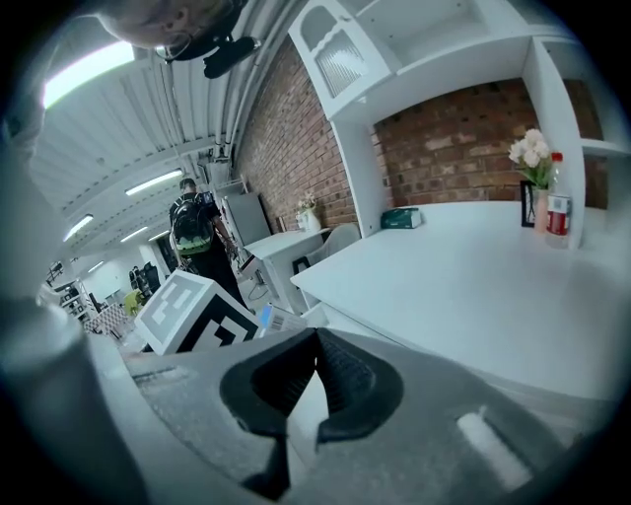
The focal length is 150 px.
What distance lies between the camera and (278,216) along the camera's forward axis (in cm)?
216.0

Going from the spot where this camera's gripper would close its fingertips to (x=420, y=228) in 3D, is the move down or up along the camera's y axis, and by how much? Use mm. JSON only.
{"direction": "up", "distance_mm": 156}

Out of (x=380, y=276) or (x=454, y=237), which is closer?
(x=380, y=276)

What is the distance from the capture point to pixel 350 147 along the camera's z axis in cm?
54.1

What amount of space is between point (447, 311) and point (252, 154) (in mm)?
2713

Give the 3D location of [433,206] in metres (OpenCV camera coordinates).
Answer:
(0.512, -0.202, 0.532)

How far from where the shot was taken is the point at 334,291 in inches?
12.91

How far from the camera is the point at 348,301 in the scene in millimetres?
281

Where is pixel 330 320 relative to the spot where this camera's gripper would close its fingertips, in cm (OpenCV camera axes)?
(6.1, 18.0, 38.6)

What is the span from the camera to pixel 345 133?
0.520 metres

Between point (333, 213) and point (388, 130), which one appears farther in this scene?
point (333, 213)

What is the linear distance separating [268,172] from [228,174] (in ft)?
8.091

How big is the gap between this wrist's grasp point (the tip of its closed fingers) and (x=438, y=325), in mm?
190

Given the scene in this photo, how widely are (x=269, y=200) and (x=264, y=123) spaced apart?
1.079 m

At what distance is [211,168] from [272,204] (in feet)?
7.398

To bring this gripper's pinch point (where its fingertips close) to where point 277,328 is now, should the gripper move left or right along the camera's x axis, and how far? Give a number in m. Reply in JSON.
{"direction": "left", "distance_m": 0.049}

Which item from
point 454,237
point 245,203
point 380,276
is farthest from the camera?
point 245,203

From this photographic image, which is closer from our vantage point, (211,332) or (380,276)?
(211,332)

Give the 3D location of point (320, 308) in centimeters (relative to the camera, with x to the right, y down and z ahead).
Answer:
(2.0, 19.1, 50.0)

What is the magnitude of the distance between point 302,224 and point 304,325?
1.262 meters

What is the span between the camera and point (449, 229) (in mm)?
441

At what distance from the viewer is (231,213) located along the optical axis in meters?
2.183

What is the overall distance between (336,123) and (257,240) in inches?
90.77

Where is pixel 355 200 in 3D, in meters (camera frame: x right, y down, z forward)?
(0.167, -0.218, 0.587)

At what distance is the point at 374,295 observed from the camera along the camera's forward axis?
0.271 m

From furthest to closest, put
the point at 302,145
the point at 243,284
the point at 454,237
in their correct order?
the point at 243,284, the point at 302,145, the point at 454,237

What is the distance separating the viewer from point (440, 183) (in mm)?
522
